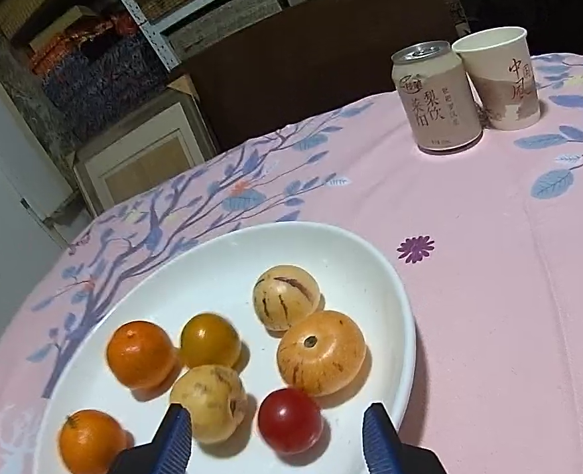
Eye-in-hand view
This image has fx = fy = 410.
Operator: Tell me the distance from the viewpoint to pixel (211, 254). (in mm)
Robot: 318 mm.
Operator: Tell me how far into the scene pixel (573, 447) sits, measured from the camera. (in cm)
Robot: 12.0 cm.
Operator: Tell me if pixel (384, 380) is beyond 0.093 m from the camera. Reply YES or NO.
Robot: YES.
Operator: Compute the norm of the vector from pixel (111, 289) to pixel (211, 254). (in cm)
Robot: 18.1 cm.
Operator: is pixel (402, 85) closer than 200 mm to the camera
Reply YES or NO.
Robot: NO.
